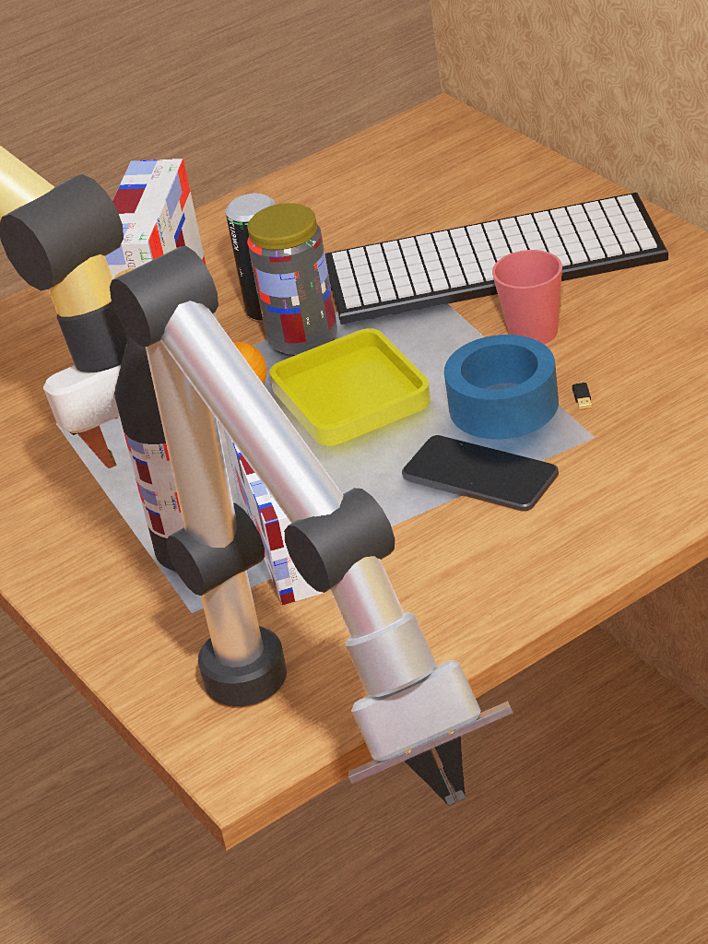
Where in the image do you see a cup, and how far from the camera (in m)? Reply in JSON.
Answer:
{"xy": [529, 293], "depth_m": 2.109}

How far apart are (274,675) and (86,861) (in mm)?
1019

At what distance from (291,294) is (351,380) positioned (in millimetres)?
107

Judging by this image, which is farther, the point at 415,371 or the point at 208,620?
the point at 415,371

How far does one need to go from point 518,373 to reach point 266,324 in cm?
27.8

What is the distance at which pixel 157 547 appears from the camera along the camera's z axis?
6.399 ft

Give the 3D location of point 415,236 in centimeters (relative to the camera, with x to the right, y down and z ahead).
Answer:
(6.8, -26.2, 233.3)

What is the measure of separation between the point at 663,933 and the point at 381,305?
0.843 m

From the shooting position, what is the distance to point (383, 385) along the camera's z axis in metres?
2.136

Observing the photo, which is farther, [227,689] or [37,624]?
[37,624]

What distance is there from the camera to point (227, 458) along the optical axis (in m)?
2.080

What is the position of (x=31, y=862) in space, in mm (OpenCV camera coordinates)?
(-418, 507, 2726)

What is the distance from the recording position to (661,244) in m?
2.251

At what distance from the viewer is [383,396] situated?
2.121 metres

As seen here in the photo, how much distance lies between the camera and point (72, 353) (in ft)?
6.282

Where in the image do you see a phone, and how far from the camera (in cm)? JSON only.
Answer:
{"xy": [480, 472], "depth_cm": 199.4}

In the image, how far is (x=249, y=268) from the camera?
221.9cm

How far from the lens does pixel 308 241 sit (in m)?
2.132

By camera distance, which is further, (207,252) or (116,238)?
(207,252)
